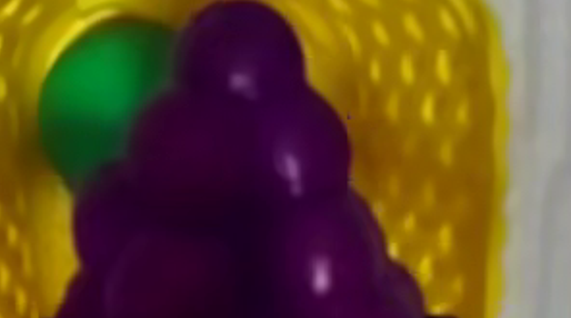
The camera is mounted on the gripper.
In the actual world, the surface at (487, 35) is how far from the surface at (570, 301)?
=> Roughly 186 mm
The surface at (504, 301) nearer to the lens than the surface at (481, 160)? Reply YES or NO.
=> NO
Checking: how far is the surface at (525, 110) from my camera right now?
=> Roughly 322 mm
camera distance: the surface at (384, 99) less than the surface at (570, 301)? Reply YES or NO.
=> YES
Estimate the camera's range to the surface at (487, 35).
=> Roughly 209 mm
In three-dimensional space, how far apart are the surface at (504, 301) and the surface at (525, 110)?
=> Roughly 89 mm
